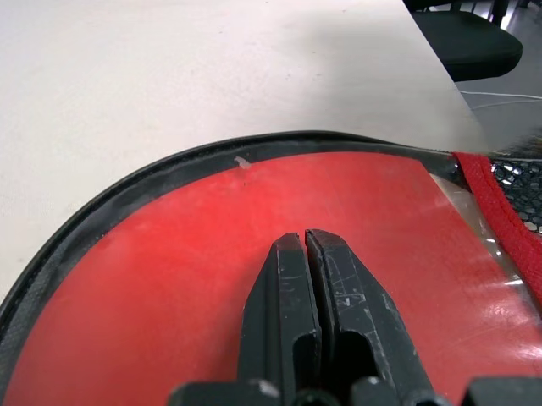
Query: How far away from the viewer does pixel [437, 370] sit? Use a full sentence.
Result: The camera is separated from pixel [437, 370] by 3.3 in.
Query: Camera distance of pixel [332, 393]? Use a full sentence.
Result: Pixel [332, 393] appears at a camera distance of 2.5 in.
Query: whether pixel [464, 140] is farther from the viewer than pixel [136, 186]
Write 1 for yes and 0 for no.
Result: 1
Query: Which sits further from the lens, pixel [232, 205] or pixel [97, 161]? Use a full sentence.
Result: Of pixel [97, 161] and pixel [232, 205], the one with the larger depth is pixel [97, 161].
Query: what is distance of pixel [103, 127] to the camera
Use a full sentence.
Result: Pixel [103, 127] lies at roughly 7.4 in from the camera.
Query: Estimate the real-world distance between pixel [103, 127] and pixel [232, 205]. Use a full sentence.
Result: Going straight from pixel [103, 127] to pixel [232, 205] covers 4.5 in.
